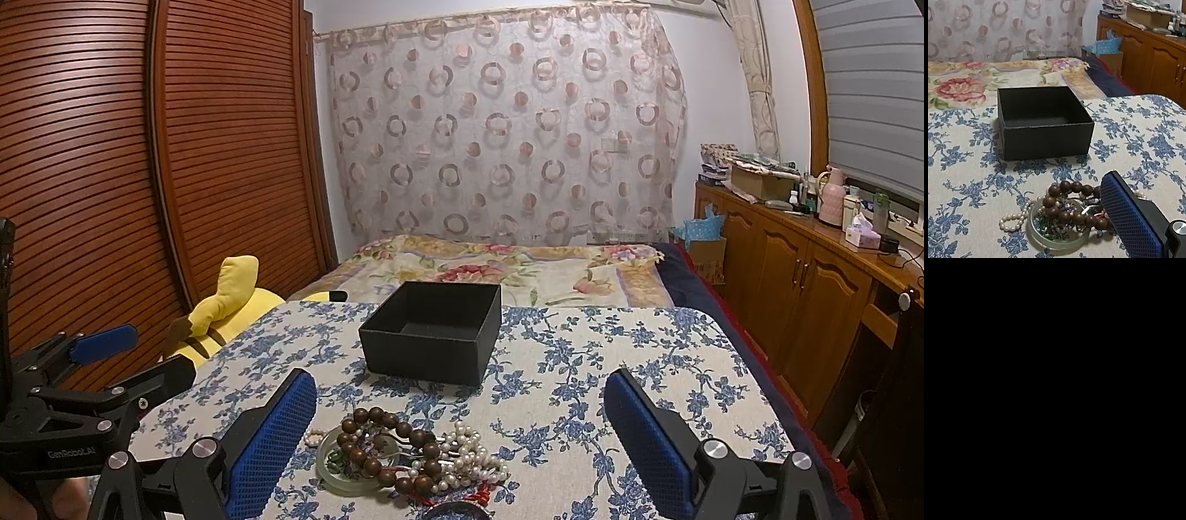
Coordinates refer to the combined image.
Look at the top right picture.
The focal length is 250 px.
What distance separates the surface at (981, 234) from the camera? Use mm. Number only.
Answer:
248
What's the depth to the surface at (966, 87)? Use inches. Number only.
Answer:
47.4
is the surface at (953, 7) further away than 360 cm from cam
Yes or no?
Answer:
No.
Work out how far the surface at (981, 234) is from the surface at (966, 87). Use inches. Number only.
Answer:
42.4
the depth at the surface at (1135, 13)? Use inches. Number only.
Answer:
72.0
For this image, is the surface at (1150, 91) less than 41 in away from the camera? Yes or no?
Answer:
No.
